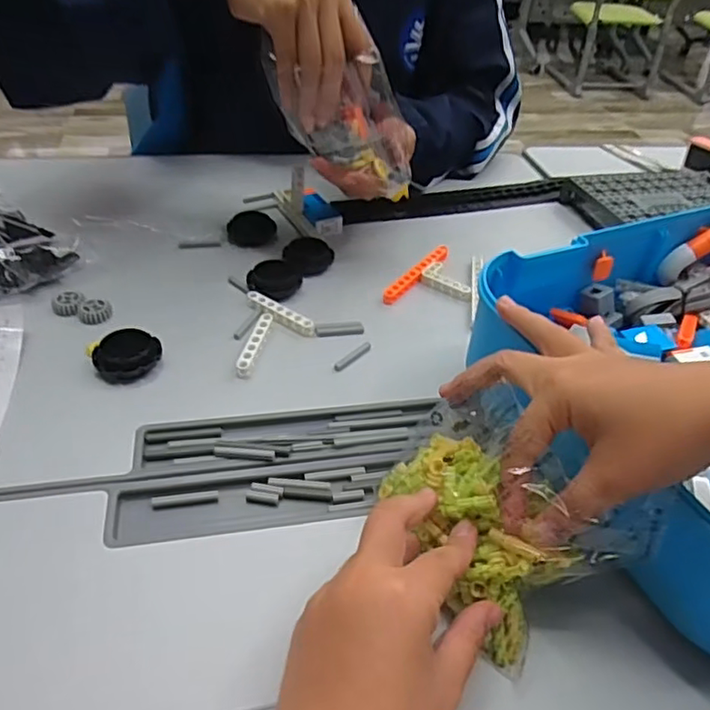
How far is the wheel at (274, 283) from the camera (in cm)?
54.3
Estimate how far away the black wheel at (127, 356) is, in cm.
45.3
